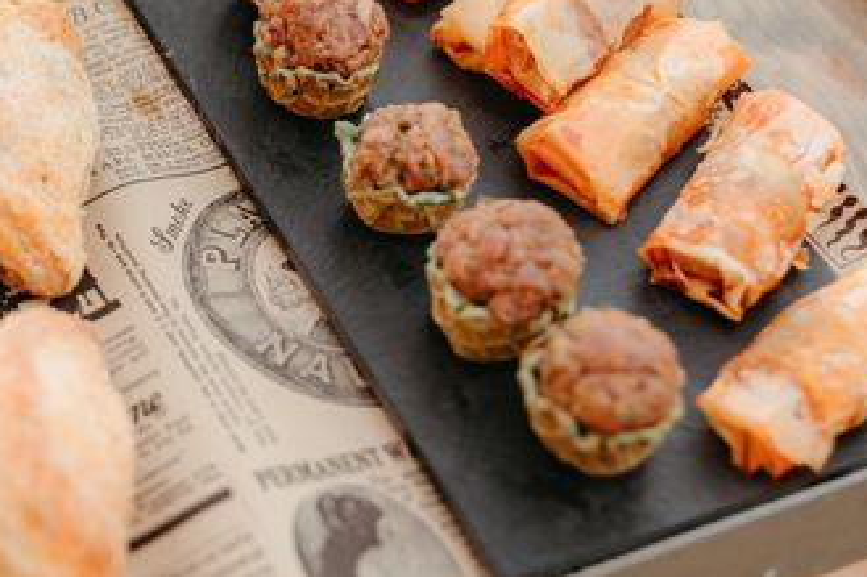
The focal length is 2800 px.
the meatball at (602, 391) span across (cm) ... 4.3
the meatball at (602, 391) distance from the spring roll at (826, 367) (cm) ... 6.7
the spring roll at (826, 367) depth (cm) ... 76.2
